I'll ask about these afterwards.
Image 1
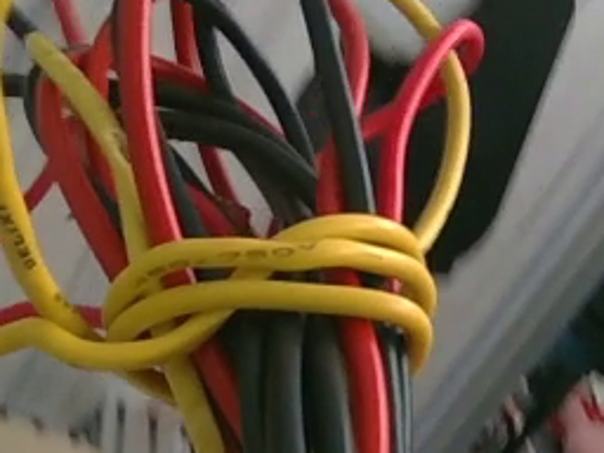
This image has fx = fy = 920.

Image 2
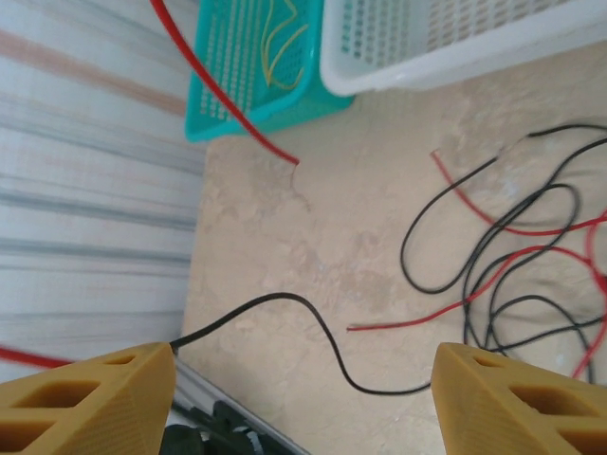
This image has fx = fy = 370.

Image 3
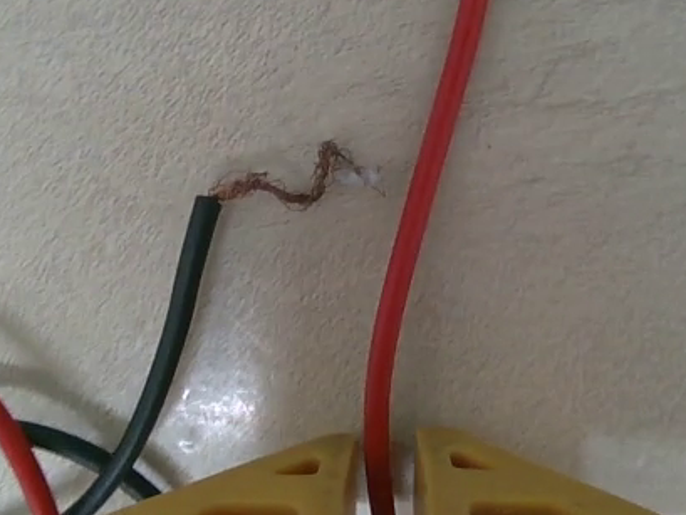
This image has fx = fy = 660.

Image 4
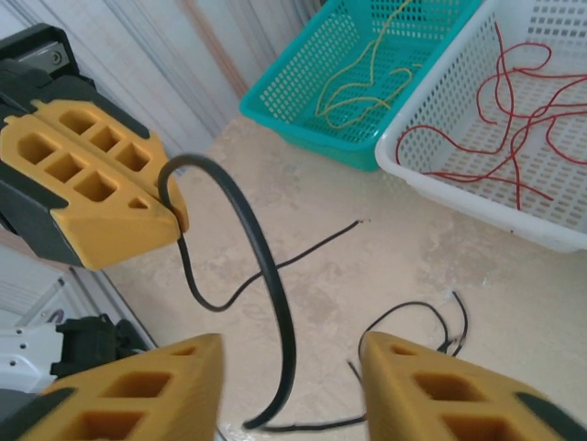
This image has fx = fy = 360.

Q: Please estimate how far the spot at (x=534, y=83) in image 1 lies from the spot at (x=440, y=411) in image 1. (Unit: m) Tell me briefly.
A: Around 0.592 meters, point to point.
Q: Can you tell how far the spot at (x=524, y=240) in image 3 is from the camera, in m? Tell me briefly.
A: Depth: 0.082 meters.
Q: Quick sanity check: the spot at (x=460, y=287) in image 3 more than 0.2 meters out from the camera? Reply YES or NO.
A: NO
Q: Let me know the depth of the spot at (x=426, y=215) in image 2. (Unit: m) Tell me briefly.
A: It's about 0.358 meters away.
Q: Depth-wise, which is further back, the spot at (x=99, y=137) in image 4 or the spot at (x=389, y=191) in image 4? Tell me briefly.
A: The farther one is the spot at (x=389, y=191) in image 4.
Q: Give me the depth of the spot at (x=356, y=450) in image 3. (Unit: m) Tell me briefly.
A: It's about 0.089 meters away.
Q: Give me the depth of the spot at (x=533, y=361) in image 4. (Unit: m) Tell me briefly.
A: Approximately 0.364 meters.
